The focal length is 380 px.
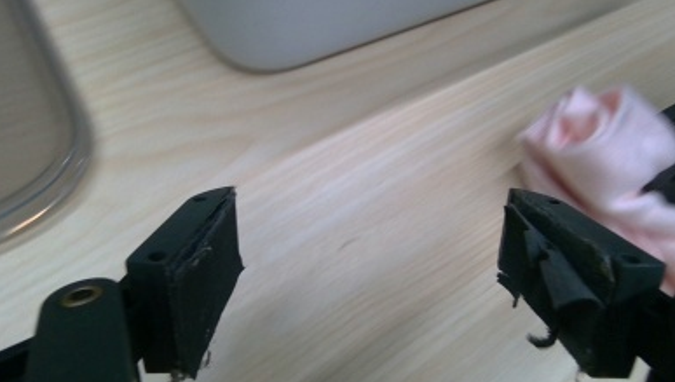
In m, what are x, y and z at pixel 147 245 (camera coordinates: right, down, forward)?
(-0.035, 0.010, 0.070)

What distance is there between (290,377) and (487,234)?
8.7cm

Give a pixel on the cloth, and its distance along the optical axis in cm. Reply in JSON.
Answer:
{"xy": [604, 140], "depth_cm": 12.5}

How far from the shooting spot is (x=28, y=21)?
17.7 cm

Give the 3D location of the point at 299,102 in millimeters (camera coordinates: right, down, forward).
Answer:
(-17, -40, 170)

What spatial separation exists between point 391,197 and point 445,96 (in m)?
0.067

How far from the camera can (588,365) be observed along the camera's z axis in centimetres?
6.9

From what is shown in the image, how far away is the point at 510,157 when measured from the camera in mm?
166

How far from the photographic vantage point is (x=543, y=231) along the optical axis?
82 mm

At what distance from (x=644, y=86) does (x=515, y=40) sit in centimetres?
7.3

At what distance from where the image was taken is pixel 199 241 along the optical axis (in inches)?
2.93

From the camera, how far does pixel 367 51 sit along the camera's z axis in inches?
7.62

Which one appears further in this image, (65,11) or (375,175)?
(65,11)

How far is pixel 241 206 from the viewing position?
0.457 ft

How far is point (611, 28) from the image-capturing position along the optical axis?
0.764 feet

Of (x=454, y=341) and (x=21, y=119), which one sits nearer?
(x=454, y=341)

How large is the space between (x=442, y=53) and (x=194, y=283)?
0.584 ft

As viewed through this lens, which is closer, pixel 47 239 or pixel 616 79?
pixel 47 239
